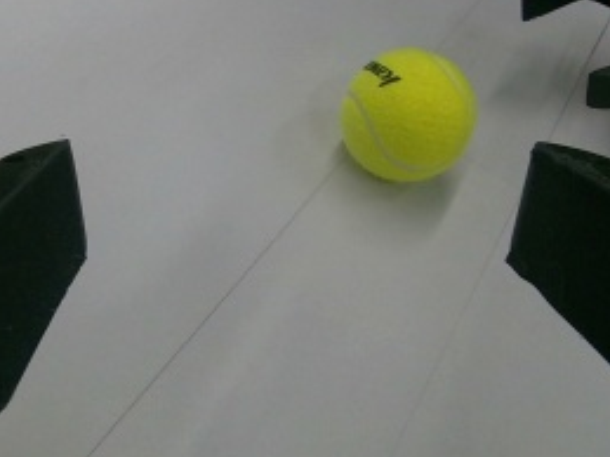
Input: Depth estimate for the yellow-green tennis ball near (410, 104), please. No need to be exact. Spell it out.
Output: Nine inches.
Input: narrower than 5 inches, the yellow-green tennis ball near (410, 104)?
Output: Yes.
